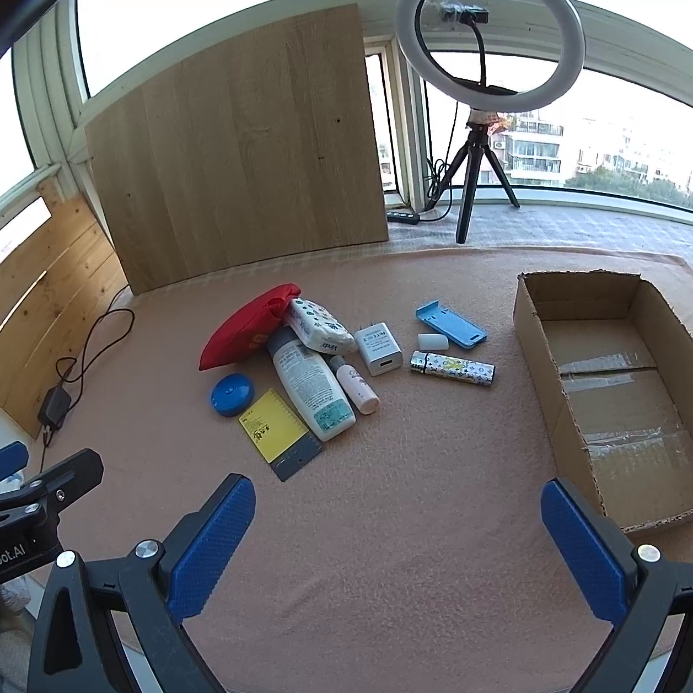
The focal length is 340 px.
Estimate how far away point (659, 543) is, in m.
0.19
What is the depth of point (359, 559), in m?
0.23
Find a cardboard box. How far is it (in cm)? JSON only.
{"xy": [641, 423], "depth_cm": 26.0}
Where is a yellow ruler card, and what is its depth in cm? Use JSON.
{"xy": [270, 423], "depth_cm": 31.3}
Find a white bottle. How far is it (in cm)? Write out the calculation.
Pixel: (310, 383)
Edge pixels: (288, 393), (329, 368)
Span in the image = sqrt((329 - 288)^2 + (393 - 368)^2) = 48 px
Physical span ≈ 4.6 cm
Distance = focal length * physical span / span in the image = 340 * 4.6 / 48 = 32.6 cm
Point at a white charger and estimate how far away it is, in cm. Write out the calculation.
Pixel: (377, 346)
Edge pixels: (362, 355), (396, 342)
Span in the image = sqrt((396 - 362)^2 + (355 - 342)^2) = 36 px
Physical span ≈ 3.6 cm
Distance = focal length * physical span / span in the image = 340 * 3.6 / 36 = 34.0 cm
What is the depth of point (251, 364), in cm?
36.9
